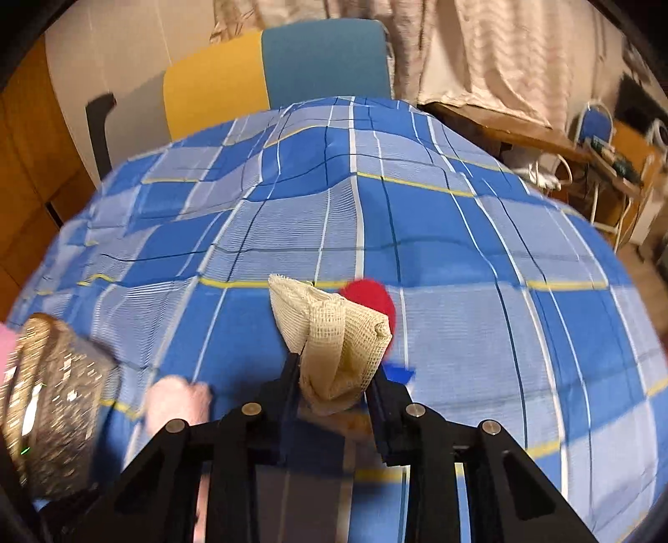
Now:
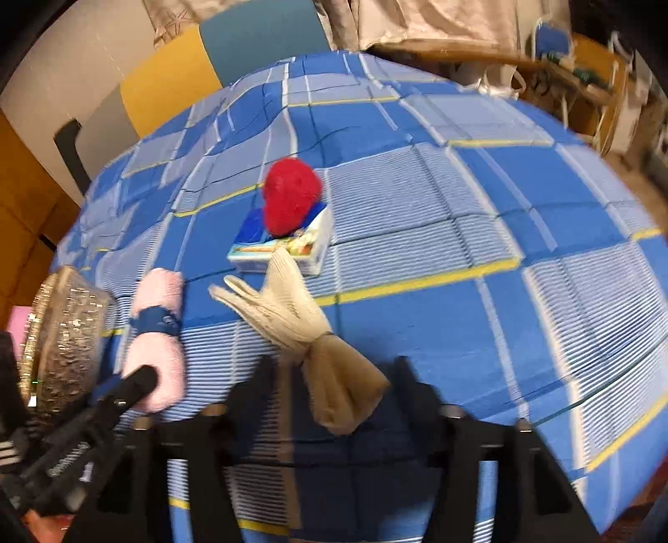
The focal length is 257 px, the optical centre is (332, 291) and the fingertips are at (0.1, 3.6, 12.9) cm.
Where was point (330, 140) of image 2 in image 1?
[409, 249]
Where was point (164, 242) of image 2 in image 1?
[184, 317]
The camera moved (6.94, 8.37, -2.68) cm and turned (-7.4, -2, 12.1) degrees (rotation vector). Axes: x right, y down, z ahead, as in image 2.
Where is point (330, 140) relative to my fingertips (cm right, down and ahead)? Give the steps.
Same point in image 1: (409, 249)
Lens distortion: large, but it has little effect on this depth
With the camera's turn undone = (409, 249) rotated by (7.4, 2, -12.1) degrees = (407, 196)
Parallax in x = 407 - 330 = 77 px
Pixels from centre = 407 - 332 = 75 px
Depth = (focal length * move right - pixels from centre * move ahead) / parallax = (257 * 6.94 - 75 * (-2.68)) / 77 = (1783.58 - (-201)) / 77 = 1984.58 / 77 = 25.8 cm
Right of the camera ~ -0.1 cm
Down from the camera ~ -17.4 cm
Offset = (right, down, depth) - fingertips = (-0.1, -17.4, 25.8) - (0.1, 3.6, 12.9) = (-0.2, -21.0, 12.9) cm
Would the fingertips close on that exact spot? no
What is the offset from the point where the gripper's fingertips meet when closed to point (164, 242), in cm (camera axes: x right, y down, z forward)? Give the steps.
Same point in image 1: (184, 317)
Lens distortion: too large to triangulate
Depth by eye ~ 25.3 cm
Right of the camera ~ -19.8 cm
Down from the camera ~ -5.9 cm
Offset = (right, down, depth) - fingertips = (-19.8, -5.9, 25.3) - (0.1, 3.6, 12.9) = (-19.9, -9.5, 12.4) cm
Would the fingertips close on that exact spot? no
